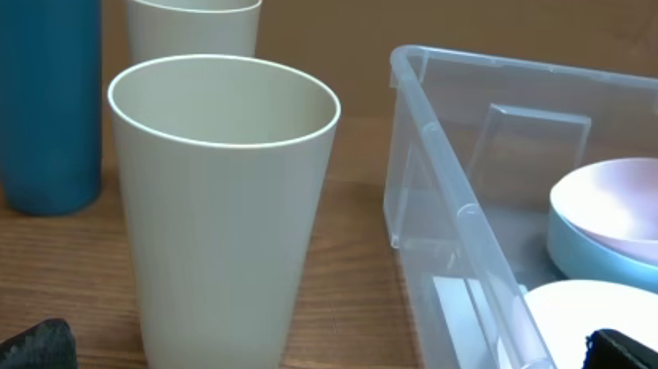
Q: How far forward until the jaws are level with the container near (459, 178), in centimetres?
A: 14.1 centimetres
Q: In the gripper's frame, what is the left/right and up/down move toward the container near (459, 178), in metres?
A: Right 0.059 metres, down 0.039 metres
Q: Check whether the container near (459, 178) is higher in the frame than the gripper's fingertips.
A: Yes
